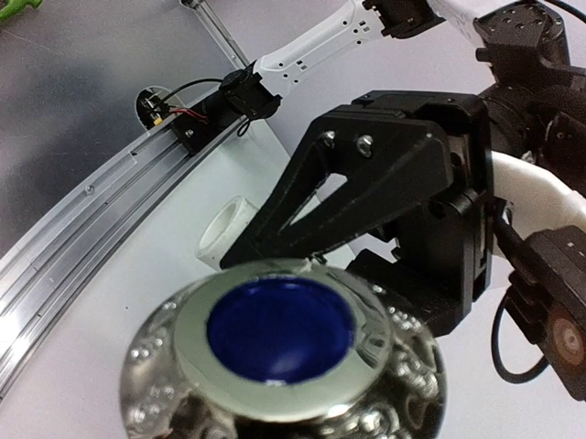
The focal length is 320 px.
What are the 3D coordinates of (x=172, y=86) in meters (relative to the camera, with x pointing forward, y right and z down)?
(0.495, -0.199, -0.235)

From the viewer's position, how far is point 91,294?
329 mm

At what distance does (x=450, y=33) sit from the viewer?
470mm

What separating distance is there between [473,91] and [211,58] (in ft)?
1.78

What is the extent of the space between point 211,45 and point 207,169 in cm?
30.1

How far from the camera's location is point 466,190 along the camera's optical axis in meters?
0.10

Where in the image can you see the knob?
(280, 352)

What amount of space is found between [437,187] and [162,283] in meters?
0.40

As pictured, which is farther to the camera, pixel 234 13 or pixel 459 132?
pixel 234 13

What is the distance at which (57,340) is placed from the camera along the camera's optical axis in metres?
0.28

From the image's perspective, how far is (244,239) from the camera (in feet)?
0.38

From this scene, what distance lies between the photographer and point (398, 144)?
88 millimetres

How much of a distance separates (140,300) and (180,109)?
0.32m

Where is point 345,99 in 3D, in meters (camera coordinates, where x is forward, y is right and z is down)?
(0.632, 0.126, -0.259)

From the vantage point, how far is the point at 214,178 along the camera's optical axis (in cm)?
54.2

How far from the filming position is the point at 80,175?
1.125 ft

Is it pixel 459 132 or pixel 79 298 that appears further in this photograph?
pixel 79 298

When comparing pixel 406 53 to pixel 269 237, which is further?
pixel 406 53
